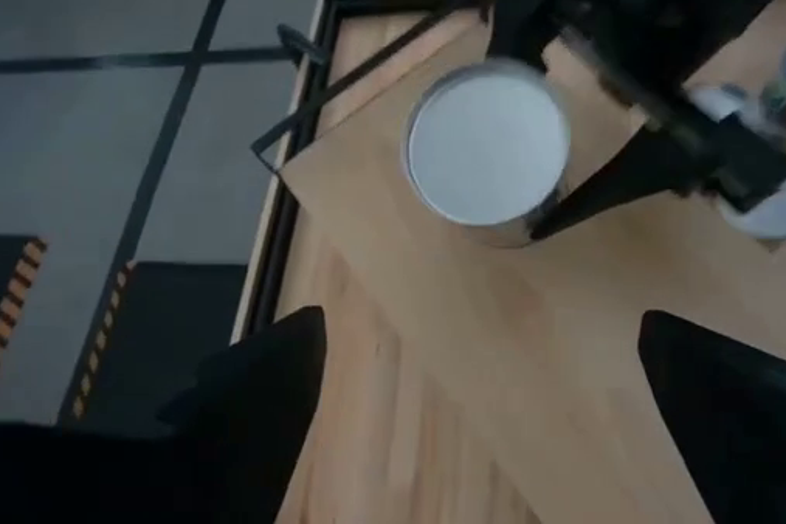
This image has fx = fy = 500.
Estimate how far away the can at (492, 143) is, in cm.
19.7
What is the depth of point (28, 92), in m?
1.96
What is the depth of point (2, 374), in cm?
148.7
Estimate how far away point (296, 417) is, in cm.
8.8
